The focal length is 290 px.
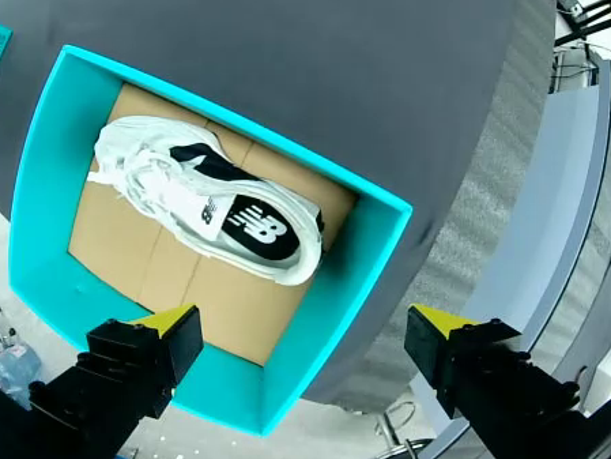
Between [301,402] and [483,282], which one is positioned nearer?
[483,282]

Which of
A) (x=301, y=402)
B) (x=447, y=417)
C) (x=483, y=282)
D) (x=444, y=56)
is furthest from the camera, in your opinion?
(x=301, y=402)

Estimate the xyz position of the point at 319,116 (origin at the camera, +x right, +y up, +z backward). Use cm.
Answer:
(1.7, 13.7, -33.2)

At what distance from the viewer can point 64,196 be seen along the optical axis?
0.288m

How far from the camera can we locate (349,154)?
345 mm

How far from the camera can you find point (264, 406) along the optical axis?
0.304 meters

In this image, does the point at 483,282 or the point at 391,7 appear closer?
the point at 391,7

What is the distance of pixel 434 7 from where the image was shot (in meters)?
0.305

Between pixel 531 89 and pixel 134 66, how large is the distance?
64.3 centimetres

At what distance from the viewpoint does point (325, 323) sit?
27.1cm

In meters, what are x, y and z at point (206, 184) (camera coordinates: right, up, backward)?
(-0.087, 0.038, -0.240)

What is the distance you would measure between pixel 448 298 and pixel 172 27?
572mm

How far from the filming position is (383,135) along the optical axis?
0.343m

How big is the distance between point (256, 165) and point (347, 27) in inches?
8.70

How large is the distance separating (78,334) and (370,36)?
528 millimetres

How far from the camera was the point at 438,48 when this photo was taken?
32.1 centimetres

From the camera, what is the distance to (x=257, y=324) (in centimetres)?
38.1

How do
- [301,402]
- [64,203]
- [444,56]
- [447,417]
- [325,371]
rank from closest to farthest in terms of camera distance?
1. [64,203]
2. [444,56]
3. [325,371]
4. [447,417]
5. [301,402]

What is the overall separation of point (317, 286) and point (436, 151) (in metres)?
0.237

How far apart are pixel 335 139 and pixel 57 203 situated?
0.382 metres

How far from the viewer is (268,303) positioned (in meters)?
0.375

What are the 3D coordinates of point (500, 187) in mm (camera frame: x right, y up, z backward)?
(307, 59, -376)
